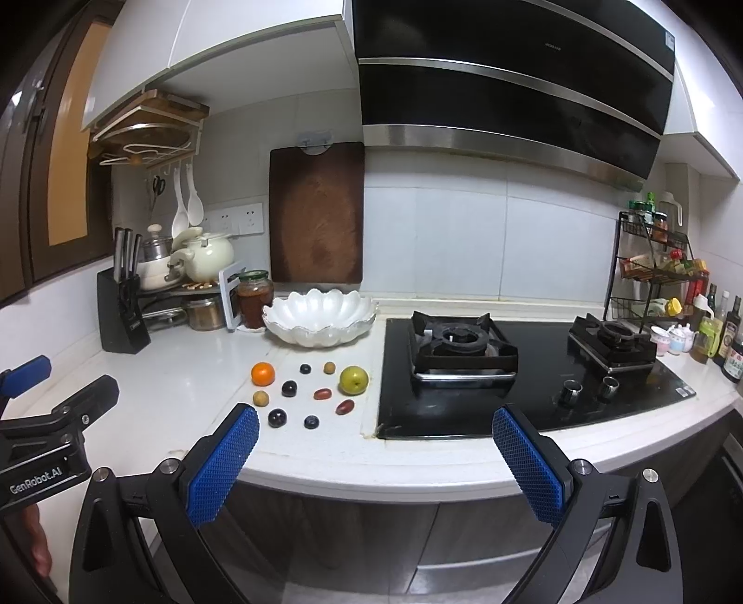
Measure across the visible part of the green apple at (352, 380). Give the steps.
Actual size ~ 4.7 cm
Opposite edges: (339, 380), (368, 380)
Size in the image = 368 - 339 = 29 px
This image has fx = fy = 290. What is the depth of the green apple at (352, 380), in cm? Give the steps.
Depth = focal length * actual size / size in the image = 290 * 4.7 / 29 = 47.0 cm
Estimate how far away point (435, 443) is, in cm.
36.5
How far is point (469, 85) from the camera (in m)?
0.47
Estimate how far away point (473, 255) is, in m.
0.77
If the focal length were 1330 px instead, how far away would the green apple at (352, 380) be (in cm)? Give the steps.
Depth = focal length * actual size / size in the image = 1330 * 4.7 / 29 = 215.6 cm
